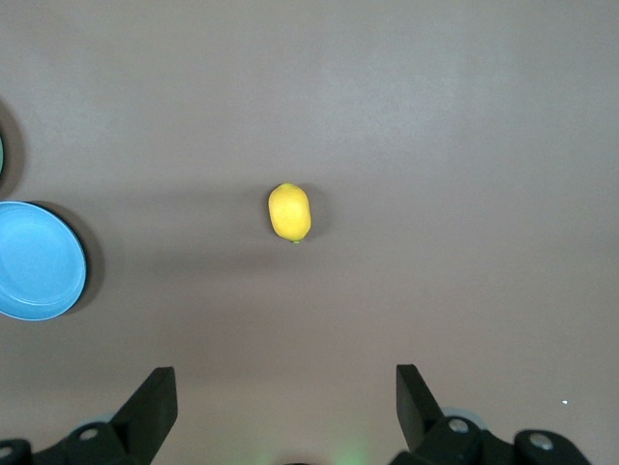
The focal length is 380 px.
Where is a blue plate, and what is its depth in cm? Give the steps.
Position in the image: (42, 254)
Edges: (43, 208), (43, 319)
Apparent size = 319 − 208 = 111 px
Physical size ≈ 18.4 cm
Depth = focal length × physical size / apparent size = 380 × 18.4 / 111 = 63.0 cm
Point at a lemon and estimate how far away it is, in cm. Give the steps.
Position in the image: (288, 203)
Edges: (286, 183), (293, 241)
Apparent size = √((293 − 286)² + (241 − 183)²) = 58 px
Physical size ≈ 8.6 cm
Depth = focal length × physical size / apparent size = 380 × 8.6 / 58 = 56.3 cm
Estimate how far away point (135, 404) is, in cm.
11.9
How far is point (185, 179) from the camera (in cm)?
57.7
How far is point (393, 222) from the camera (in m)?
0.583
